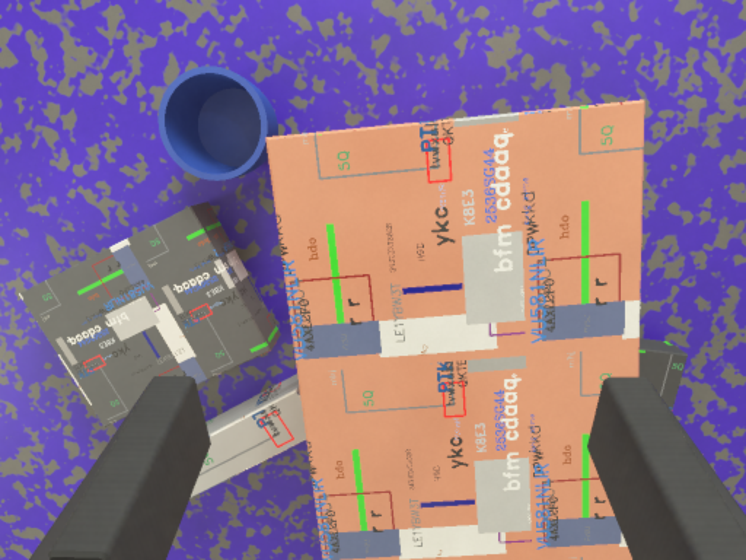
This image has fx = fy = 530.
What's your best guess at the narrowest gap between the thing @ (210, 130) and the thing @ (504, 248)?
About 0.024 m.
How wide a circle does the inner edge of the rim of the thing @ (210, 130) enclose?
About 0.047 m.
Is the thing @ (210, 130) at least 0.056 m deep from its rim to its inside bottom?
Nope.
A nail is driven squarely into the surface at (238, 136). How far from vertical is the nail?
About 0 degrees.
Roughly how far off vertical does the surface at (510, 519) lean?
About 90 degrees.
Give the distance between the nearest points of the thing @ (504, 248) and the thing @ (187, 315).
About 0.039 m.
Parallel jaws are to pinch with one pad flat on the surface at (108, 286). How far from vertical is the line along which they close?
About 0 degrees.
